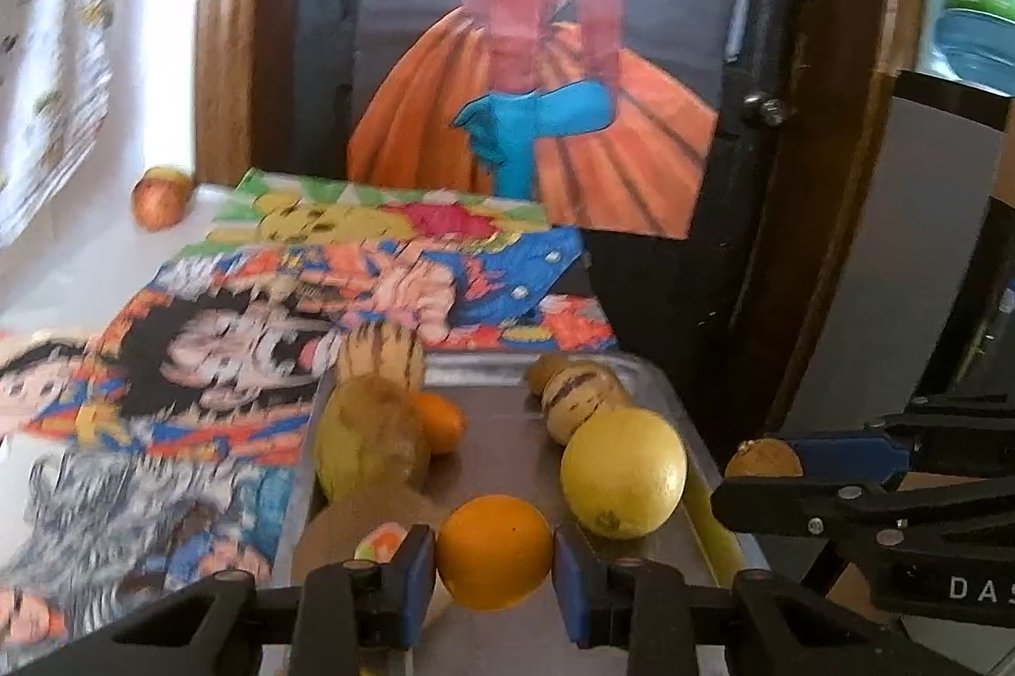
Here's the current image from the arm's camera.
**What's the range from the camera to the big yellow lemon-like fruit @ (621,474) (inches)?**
That's 9.0 in.

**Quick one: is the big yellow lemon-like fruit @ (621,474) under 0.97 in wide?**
No

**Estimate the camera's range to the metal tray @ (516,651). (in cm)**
About 20.1 cm.

